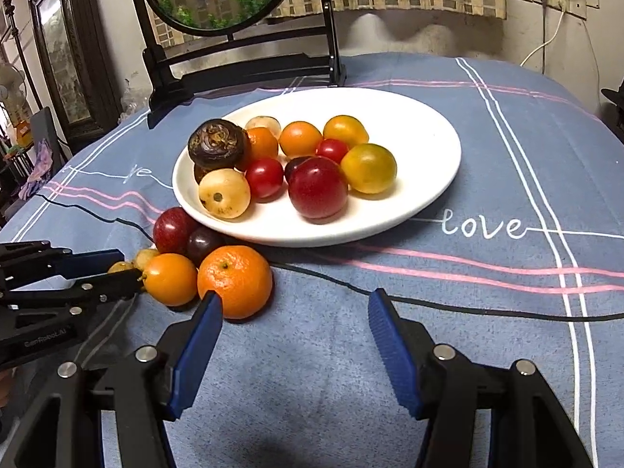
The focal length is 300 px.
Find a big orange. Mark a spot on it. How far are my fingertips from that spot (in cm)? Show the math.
Where the fingertips would meet: at (299, 301), depth ≈ 12.9 cm
Big orange: at (235, 271), depth ≈ 15.6 cm
Forward = object depth − fingertip depth = 15.6 − 12.9 = 2.7 cm
Right of the fingertips ≈ -3.5 cm
Down from the fingertips ≈ -0.8 cm
Total distance = √(forward² + right² + down²) = √(2.7² + (-3.5)² + (-0.8)²) = 4.5 cm
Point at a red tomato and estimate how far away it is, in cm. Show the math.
Pixel: (264, 174)
Edge pixels: (259, 159), (272, 196)
Size in the image = √((272 − 259)² + (196 − 159)²) = 39 px
Real size ≈ 3.1 cm
Depth = focal length × real size ÷ size in the image = 300 × 3.1 ÷ 39 = 23.8 cm
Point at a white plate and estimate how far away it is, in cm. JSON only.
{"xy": [422, 139], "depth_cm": 25.3}
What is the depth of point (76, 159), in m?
0.414
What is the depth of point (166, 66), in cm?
47.4
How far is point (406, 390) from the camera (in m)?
0.070
